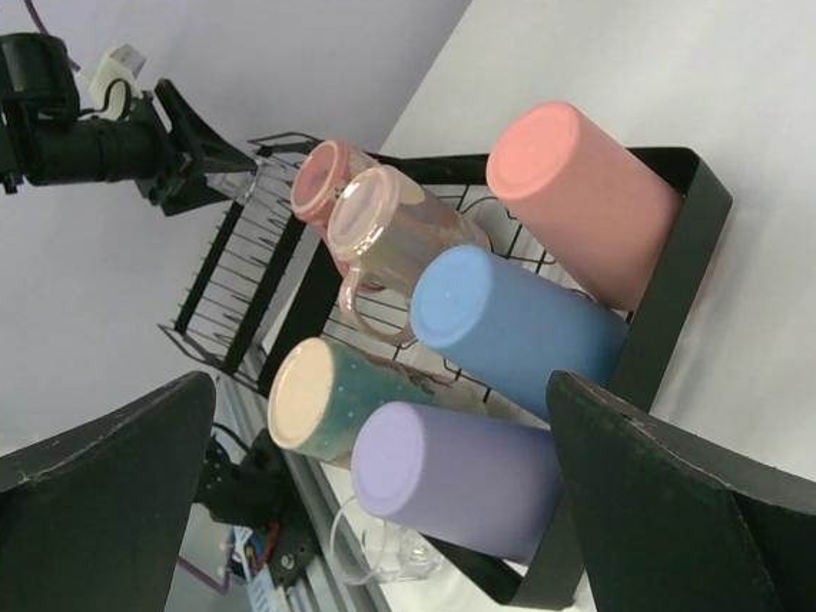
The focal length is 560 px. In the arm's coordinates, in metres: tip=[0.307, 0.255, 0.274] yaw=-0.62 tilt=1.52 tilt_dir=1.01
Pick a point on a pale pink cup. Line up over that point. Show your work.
Pale pink cup: at (586, 199)
Spot straight below the gripper: (730, 538)
Gap right in the picture: about 0.022 m, ignoring height (the point only appears left of the landing spot because of the viewpoint)
Gap up in the picture: about 0.143 m
Picture right, in the arm's axes = (cos(yaw), sin(yaw)) = (cos(-0.62), sin(-0.62)) = (0.814, -0.581)
Picture up, in the arm's axes = (-sin(yaw), cos(yaw)) = (0.581, 0.814)
Move = gap right * picture right + gap up * picture up = 0.022 * (0.814, -0.581) + 0.143 * (0.581, 0.814) = (0.101, 0.104) m
New position = tip + move = (0.307, 0.255) + (0.101, 0.104) = (0.408, 0.359) m
Length of the move = sqrt(0.101^2 + 0.104^2) = 0.145 m
Lined up before moving (within 0.02 m)? 0.145 >= 0.02, so no
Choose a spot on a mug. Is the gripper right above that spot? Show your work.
Mug: at (391, 228)
Spot straight below the gripper: (730, 538)
Gap right in the picture: about -0.122 m
Gap up in the picture: about 0.219 m
Picture right, in the arm's axes = (cos(yaw), sin(yaw)) = (cos(-0.62), sin(-0.62)) = (0.814, -0.581)
Picture up, in the arm's axes = (-sin(yaw), cos(yaw)) = (0.581, 0.814)
Move = gap right * picture right + gap up * picture up = -0.122 * (0.814, -0.581) + 0.219 * (0.581, 0.814) = (0.028, 0.249) m
New position = tip + move = (0.307, 0.255) + (0.028, 0.249) = (0.335, 0.504) m
Length of the move = sqrt(0.028^2 + 0.249^2) = 0.251 m
Lined up (within 0.02 m)? 0.251 >= 0.02, so no
